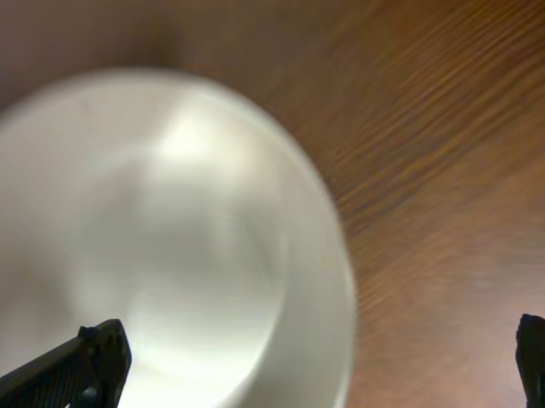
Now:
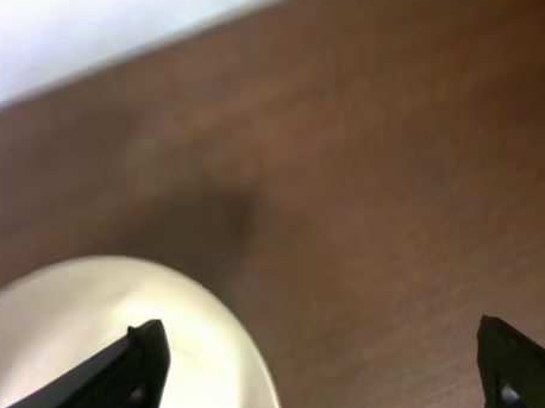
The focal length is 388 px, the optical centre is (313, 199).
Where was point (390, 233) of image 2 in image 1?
[62, 55]
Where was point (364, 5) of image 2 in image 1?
out of view
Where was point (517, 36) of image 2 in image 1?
out of view
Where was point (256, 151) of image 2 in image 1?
out of view
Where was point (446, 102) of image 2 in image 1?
out of view
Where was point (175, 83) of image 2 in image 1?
out of view
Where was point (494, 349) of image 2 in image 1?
on the gripper
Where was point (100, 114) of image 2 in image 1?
out of view
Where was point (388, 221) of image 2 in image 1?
[59, 44]
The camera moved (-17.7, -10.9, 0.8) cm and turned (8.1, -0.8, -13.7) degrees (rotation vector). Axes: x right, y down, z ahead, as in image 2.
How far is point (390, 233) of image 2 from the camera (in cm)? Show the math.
Same point in image 1: (62, 55)
Lens distortion: small
With the camera's turn undone = (62, 55) rotated by (-8.1, 0.8, 13.7) degrees = (114, 65)
Shift in x = 114 - 390 = -276 px
Pixels from centre = 114 - 313 = -199 px
Depth = (focal length · move right - pixels from centre · move ahead) / shift = (388 · (-17.7) - (-199) · 0.8) / (-276) = (-6867.6 - (-159.2)) / (-276) = -6708.4 / (-276) = 24.3 cm
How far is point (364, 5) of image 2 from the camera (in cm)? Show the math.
Same point in image 1: out of view, so can't triangulate
Depth by eye ≈ 29.7 cm
